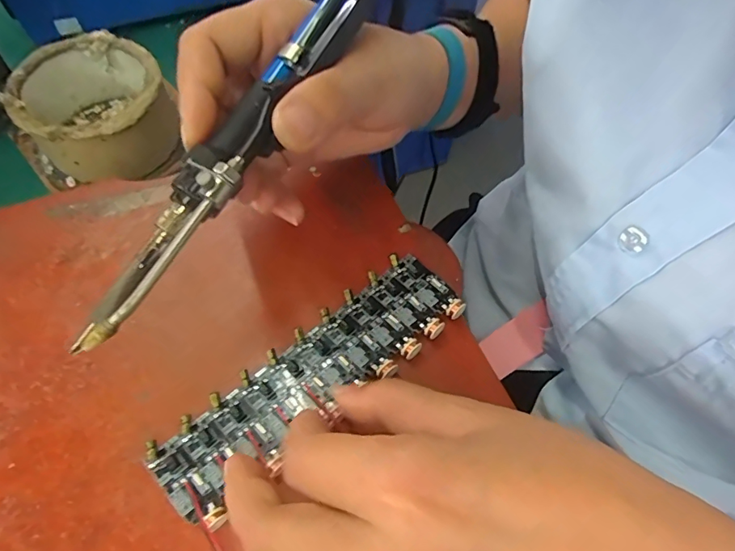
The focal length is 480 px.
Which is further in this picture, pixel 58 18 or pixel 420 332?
pixel 58 18

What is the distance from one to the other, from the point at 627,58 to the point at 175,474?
0.847ft

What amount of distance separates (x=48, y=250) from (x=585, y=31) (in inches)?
10.98

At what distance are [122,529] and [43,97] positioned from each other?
0.286 meters

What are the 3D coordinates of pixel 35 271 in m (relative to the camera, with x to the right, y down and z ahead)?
(-0.167, 0.000, 0.252)

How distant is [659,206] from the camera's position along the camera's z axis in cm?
20.3

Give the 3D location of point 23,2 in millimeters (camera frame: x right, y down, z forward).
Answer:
(-234, -183, 364)

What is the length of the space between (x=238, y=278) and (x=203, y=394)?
0.063 metres

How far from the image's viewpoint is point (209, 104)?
201 mm

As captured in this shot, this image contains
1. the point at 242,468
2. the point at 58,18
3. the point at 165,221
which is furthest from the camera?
the point at 58,18

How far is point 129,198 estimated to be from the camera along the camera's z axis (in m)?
0.277

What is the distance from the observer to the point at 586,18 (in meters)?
0.219

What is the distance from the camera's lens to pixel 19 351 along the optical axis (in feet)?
0.747

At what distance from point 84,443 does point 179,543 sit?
62 millimetres

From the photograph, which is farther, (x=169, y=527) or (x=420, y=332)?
(x=420, y=332)

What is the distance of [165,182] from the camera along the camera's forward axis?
28.6 centimetres

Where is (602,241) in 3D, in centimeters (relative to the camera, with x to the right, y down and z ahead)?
(10.9, -1.4, 21.9)

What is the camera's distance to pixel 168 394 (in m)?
0.217

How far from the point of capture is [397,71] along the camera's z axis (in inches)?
9.26

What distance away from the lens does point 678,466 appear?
0.268m

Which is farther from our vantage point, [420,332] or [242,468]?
[420,332]

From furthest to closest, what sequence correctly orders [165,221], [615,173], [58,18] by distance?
1. [58,18]
2. [615,173]
3. [165,221]

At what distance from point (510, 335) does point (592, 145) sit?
14.5cm
